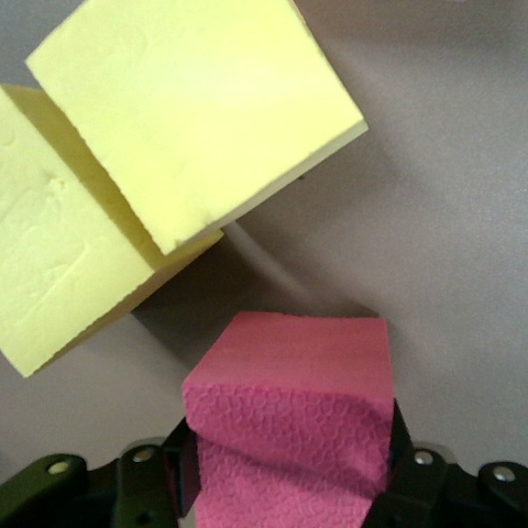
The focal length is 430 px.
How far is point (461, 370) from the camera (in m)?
0.178
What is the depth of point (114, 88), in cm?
10.4
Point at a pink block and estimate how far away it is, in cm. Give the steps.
Pixel: (288, 396)
Endpoints: (187, 414), (391, 420)
Span in pixels = sqrt((391 - 187)^2 + (420 - 414)^2) = 204 px
Physical span ≈ 5.8 cm
Distance = focal length * physical span / span in pixels = 430 * 5.8 / 204 = 12.2 cm
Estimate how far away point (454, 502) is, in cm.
10.4
